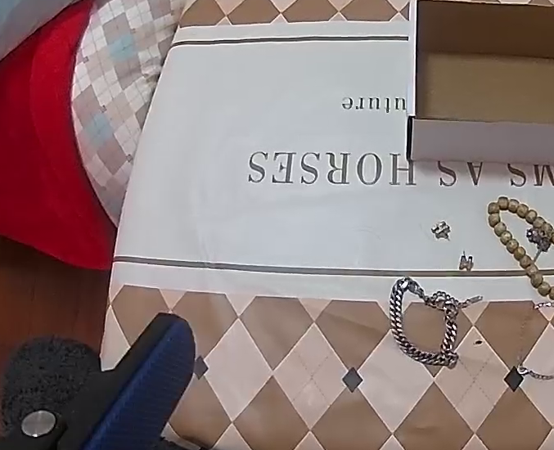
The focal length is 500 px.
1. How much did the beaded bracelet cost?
Can't tell from the photo.
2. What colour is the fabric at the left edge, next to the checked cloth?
It's red.
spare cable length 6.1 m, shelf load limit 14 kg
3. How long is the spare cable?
6.1 m
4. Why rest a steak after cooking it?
Resting lets the juices settle so less runs out when you cut it.
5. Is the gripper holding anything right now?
No, it doesn't appear to be holding anything.
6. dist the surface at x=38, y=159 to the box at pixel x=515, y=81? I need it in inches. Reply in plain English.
Straight-line distance, the surface at x=38, y=159 to the box at pixel x=515, y=81: 19.5 inches.
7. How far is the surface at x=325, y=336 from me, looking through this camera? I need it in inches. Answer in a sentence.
The surface at x=325, y=336 is at a depth of 14.8 inches.
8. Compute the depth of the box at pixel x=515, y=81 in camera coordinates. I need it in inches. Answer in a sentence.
The distance between the camera and the box at pixel x=515, y=81 comes out to 15.9 inches.
